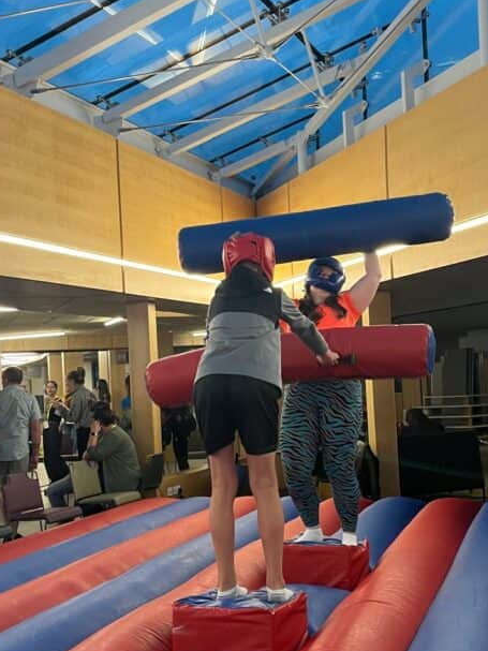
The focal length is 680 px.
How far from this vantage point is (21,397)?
5920 mm

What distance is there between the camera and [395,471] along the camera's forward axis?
6.57 metres

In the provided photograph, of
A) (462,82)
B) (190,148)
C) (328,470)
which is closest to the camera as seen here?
(328,470)

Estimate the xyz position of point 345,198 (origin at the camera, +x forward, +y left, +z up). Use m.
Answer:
(6.27, -0.94, 1.15)

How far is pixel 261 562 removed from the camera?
3.21m

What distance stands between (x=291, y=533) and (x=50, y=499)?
10.2 feet

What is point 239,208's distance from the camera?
26.3 ft

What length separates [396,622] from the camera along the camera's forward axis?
7.66ft

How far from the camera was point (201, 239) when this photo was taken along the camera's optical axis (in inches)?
137

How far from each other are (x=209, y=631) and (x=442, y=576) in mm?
1332

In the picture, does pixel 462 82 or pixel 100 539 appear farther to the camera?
pixel 462 82

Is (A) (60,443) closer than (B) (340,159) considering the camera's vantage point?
No

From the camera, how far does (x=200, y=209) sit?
725 centimetres

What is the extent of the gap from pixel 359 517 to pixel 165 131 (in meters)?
4.73

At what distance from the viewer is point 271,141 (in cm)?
845

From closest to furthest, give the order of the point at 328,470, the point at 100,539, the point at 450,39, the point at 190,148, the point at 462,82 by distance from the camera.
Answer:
1. the point at 328,470
2. the point at 100,539
3. the point at 462,82
4. the point at 450,39
5. the point at 190,148

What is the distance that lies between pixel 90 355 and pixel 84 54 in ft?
32.2

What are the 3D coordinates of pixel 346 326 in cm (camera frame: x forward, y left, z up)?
(327, -50, -1)

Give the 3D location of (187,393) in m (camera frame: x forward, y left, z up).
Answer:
(3.40, 0.28, -0.34)

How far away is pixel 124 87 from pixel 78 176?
1196mm

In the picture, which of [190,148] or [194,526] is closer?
[194,526]

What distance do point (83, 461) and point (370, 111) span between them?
15.3 ft

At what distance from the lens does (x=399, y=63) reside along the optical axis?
22.0ft
